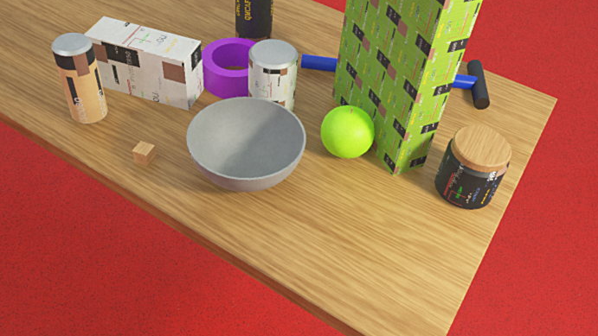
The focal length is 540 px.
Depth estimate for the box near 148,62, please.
The box near 148,62 sits about 0.822 m away.

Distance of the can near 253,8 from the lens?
It's roughly 0.917 m from the lens.

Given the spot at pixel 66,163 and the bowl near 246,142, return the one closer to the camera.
That's the bowl near 246,142.

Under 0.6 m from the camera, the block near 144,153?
no

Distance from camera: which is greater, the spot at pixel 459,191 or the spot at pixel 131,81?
The spot at pixel 131,81 is further away.

